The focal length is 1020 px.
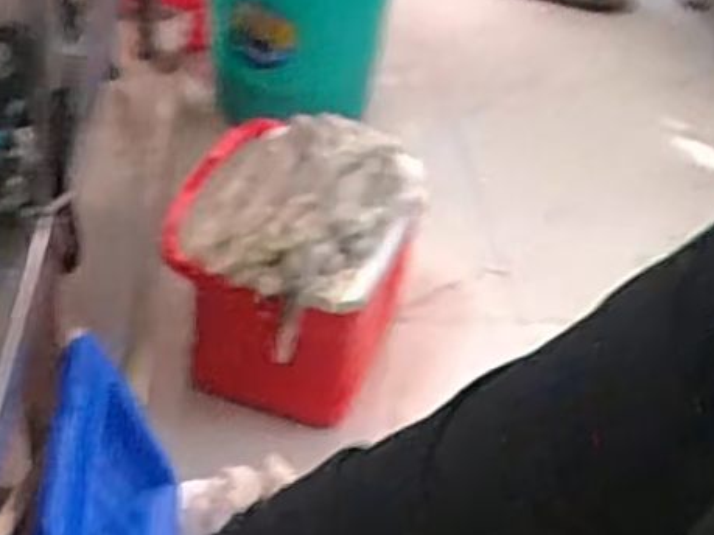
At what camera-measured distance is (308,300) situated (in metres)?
1.079

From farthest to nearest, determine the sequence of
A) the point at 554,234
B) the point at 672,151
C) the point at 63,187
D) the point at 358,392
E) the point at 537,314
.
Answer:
the point at 672,151
the point at 554,234
the point at 537,314
the point at 358,392
the point at 63,187

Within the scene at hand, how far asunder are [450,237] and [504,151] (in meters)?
0.304

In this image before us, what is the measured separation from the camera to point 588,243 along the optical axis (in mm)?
1492

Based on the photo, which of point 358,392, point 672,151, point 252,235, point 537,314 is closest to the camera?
point 252,235

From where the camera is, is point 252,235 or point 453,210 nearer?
point 252,235

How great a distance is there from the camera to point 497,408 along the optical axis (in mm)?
330

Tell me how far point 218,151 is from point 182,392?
1.016 feet

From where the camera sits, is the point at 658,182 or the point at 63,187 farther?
the point at 658,182

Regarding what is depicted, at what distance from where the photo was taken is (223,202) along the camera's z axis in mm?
1156

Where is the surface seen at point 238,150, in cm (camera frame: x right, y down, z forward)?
(-14.6, -14.5, 125.3)

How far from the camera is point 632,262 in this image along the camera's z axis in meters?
1.477

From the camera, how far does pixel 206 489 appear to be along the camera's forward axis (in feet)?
2.788

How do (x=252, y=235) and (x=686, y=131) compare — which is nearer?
(x=252, y=235)

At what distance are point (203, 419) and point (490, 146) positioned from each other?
2.360ft

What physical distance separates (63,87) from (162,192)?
0.744m

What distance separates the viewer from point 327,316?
110.0 centimetres

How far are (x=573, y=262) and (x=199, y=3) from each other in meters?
0.745

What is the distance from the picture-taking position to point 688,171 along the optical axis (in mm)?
1665

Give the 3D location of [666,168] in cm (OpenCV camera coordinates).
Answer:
(48.6, -15.5, 167.0)

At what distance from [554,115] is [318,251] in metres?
0.844

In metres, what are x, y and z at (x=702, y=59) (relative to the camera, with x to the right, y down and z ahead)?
(0.590, -0.356, 1.832)

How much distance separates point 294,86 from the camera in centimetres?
166.0
